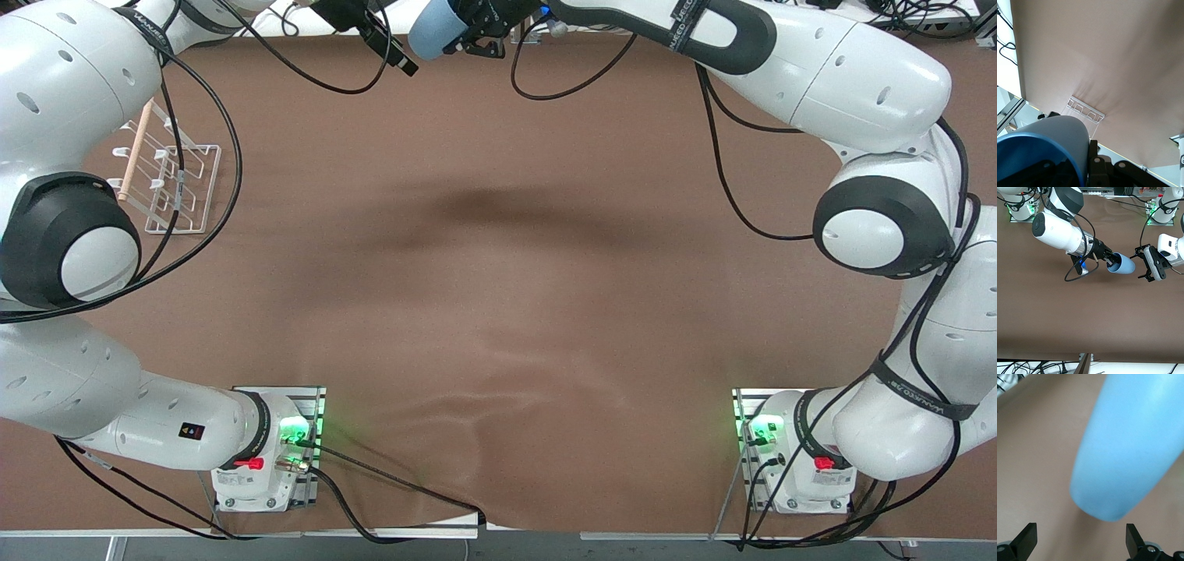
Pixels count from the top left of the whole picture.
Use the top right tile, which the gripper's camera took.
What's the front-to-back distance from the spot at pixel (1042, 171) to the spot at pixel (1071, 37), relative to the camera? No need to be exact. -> 472 millimetres
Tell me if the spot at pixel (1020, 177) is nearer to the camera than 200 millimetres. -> yes
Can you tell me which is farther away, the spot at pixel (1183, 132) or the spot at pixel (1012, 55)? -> the spot at pixel (1012, 55)
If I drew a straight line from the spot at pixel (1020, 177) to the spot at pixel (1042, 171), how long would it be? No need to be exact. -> 13 millimetres
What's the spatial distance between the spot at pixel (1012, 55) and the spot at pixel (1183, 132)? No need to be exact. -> 977 millimetres
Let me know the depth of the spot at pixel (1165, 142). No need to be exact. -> 841 millimetres
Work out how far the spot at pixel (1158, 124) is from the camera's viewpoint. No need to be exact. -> 742 millimetres
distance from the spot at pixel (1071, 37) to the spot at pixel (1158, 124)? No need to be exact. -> 581 millimetres
